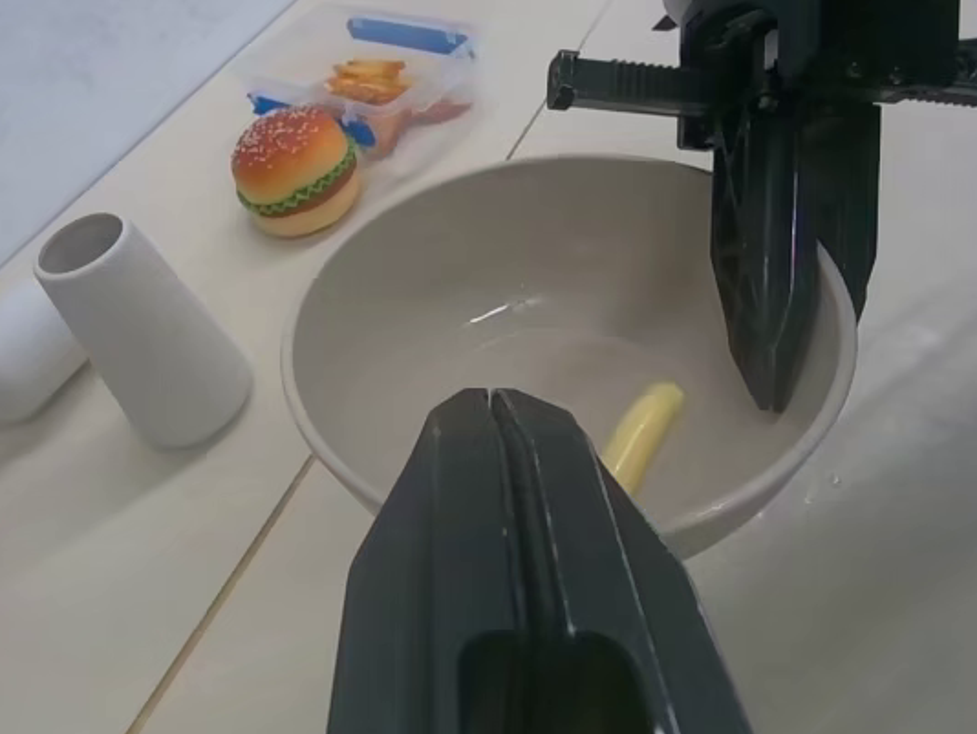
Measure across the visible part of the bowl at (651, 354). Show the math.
True size ≈ 13.6 cm
Edge pixels: (298, 305), (849, 382)
Size in the image = √((849 − 298)² + (382 − 305)²) = 556 px
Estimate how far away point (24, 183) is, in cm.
64.2
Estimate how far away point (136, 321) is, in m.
0.371
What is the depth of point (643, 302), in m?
0.224
